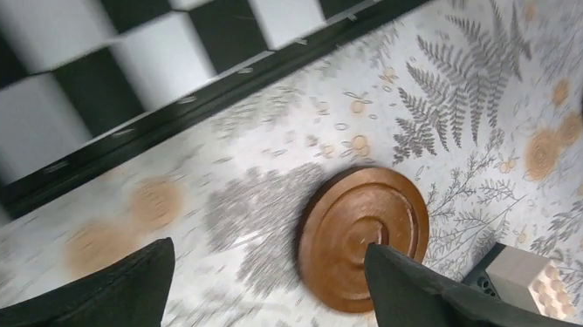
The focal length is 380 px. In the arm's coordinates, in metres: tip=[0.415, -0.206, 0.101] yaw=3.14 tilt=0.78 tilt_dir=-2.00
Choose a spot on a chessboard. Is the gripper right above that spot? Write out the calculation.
Chessboard: at (69, 71)
Where the gripper would land: (215, 212)
Error right in the picture ≈ -0.072 m
Error up in the picture ≈ 0.076 m
Picture right, in the arm's axes = (cos(yaw), sin(yaw)) = (cos(3.14), sin(3.14)) = (-1.000, 0.002)
Picture up, in the arm's axes = (-sin(yaw), cos(yaw)) = (-0.002, -1.000)
Move = error right × picture right + error up × picture up = -0.072 × (-1.000, 0.002) + 0.076 × (-0.002, -1.000) = (0.072, -0.076) m
Goal = tip + move = (0.415, -0.206) + (0.072, -0.076) = (0.487, -0.282) m
Length of the move = √(0.072² + (-0.076)²) = 0.105 m
Lined up (within 0.02 m)? 0.105 ≥ 0.02, so no
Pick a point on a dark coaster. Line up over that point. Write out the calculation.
Dark coaster: at (365, 210)
Where the gripper would land: (215, 212)
Error right in the picture ≈ 0.103 m
Error up in the picture ≈ -0.004 m
Picture right, in the arm's axes = (cos(yaw), sin(yaw)) = (cos(3.14), sin(3.14)) = (-1.000, 0.002)
Picture up, in the arm's axes = (-sin(yaw), cos(yaw)) = (-0.002, -1.000)
Move = error right × picture right + error up × picture up = 0.103 × (-1.000, 0.002) + (-0.004) × (-0.002, -1.000) = (-0.103, 0.004) m
Goal = tip + move = (0.415, -0.206) + (-0.103, 0.004) = (0.312, -0.202) m
Length of the move = √((-0.103)² + 0.004²) = 0.103 m
Already lined up (within 0.02 m)? 0.103 ≥ 0.02, so no
